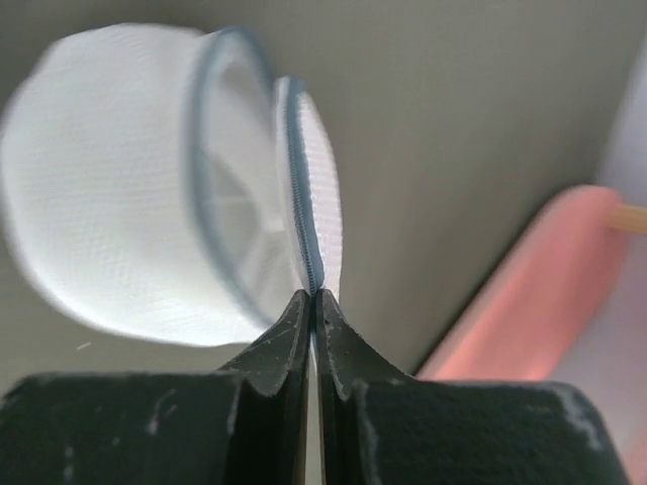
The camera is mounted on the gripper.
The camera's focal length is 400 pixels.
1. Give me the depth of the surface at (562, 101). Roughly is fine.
Maybe 40 cm.
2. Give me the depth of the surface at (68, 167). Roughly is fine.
Maybe 17 cm.
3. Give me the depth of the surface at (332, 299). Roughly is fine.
Maybe 13 cm.
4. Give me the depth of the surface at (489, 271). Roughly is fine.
Maybe 42 cm.
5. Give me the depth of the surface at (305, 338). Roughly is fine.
Maybe 10 cm.
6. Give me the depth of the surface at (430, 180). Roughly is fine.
Maybe 35 cm.
